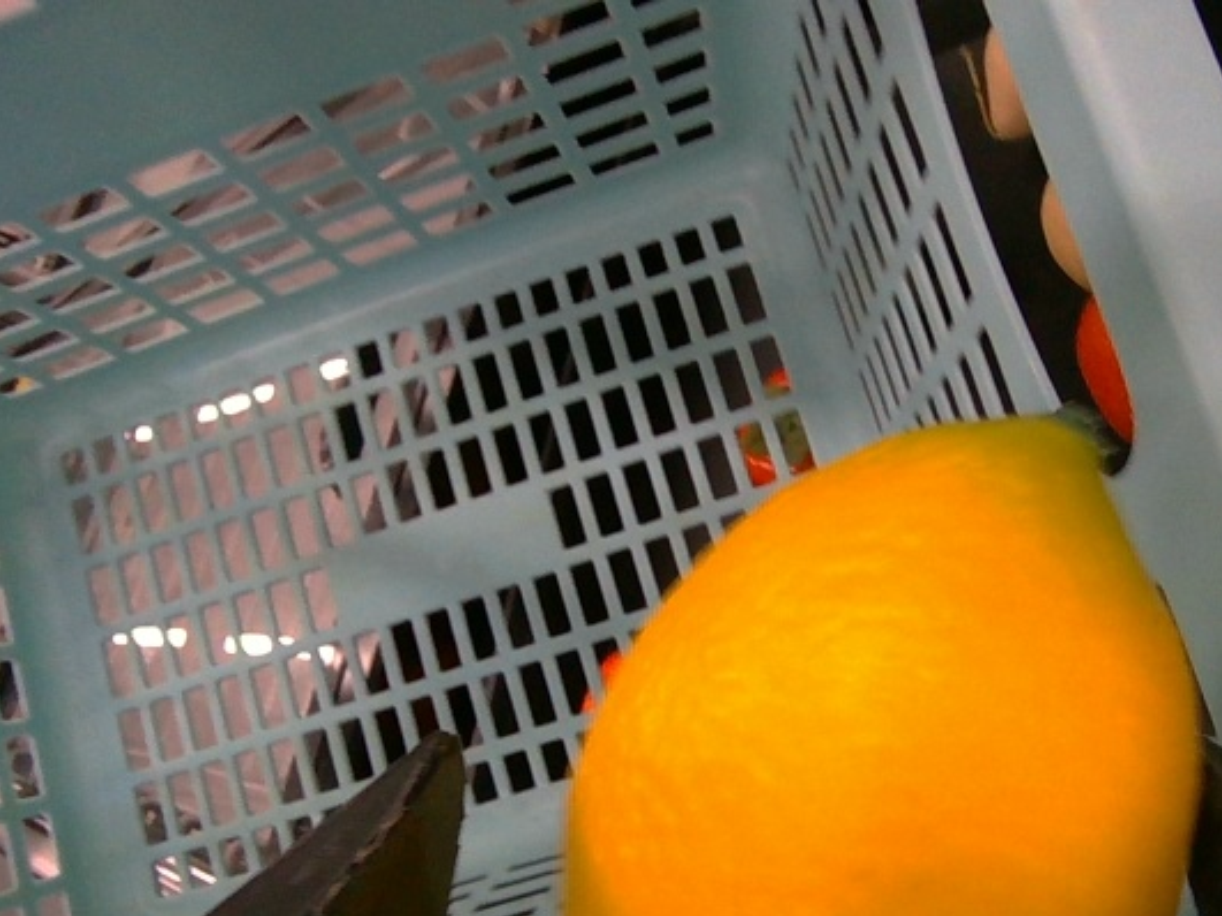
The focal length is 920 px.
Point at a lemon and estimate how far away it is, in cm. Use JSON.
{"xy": [884, 758], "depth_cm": 7.5}
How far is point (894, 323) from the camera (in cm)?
25.2
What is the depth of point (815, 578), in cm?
8.2
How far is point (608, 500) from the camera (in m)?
0.34
